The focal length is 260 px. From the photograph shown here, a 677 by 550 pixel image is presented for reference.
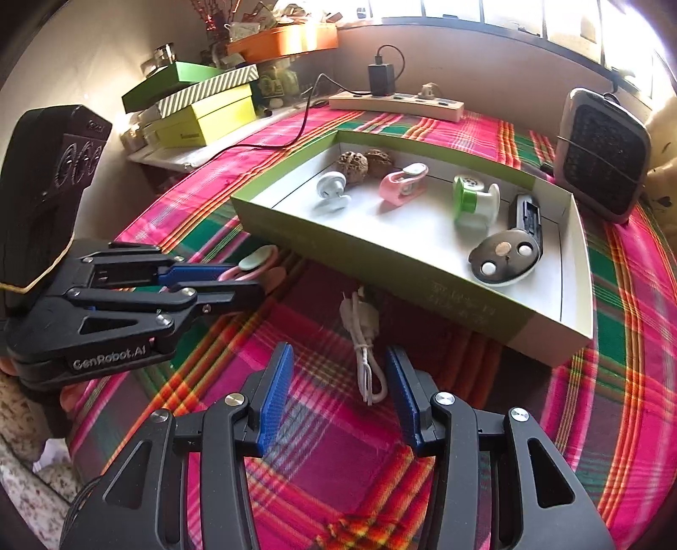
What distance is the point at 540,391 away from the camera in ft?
0.319

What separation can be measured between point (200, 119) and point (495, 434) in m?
0.563

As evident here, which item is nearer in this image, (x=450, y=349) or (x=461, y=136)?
(x=450, y=349)

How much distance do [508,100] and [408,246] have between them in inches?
20.12

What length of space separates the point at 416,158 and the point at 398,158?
0.061 feet

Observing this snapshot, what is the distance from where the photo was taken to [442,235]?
0.171m

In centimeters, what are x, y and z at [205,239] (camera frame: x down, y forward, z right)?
(-4.0, 21.1, -11.8)

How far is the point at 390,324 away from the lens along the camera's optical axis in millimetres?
137

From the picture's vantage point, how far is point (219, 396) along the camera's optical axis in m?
0.121

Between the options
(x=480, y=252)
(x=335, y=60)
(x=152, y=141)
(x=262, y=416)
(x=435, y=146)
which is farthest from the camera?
(x=152, y=141)

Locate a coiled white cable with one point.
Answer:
(366, 339)

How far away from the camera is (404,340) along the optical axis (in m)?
0.130

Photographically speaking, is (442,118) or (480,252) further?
(442,118)

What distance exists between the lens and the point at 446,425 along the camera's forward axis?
66 mm

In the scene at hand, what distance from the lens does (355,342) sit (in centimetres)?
12.5

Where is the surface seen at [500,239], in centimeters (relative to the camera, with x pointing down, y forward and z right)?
(-2.8, 13.8, 10.2)

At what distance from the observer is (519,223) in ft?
0.473

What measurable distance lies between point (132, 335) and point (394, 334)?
0.122 m
